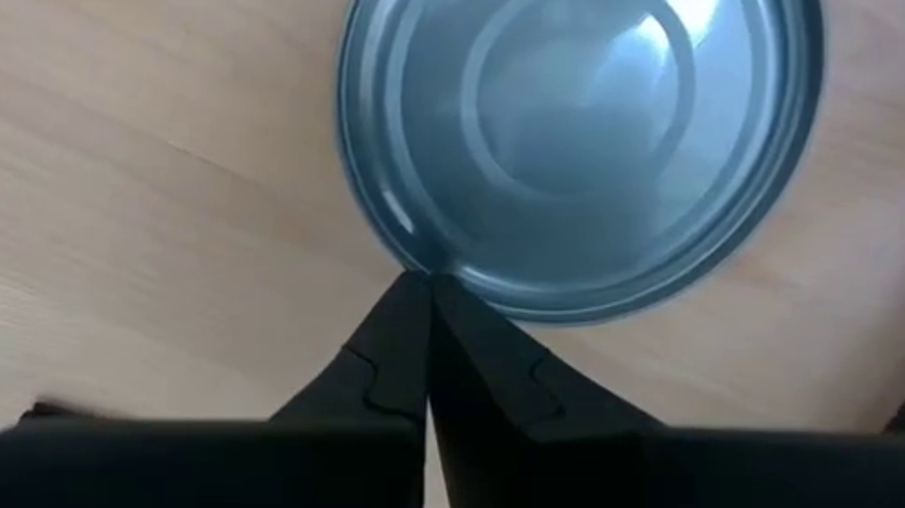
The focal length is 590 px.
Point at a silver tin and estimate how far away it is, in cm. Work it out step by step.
Pixel: (582, 81)
Edge pixels: (339, 93), (818, 93)
Span in the image = 818 - 339 = 479 px
Actual span ≈ 10.1 cm
Depth = focal length * actual span / span in the image = 590 * 10.1 / 479 = 12.4 cm
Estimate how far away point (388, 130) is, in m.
0.121
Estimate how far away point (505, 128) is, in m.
0.121
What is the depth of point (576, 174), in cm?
12.5
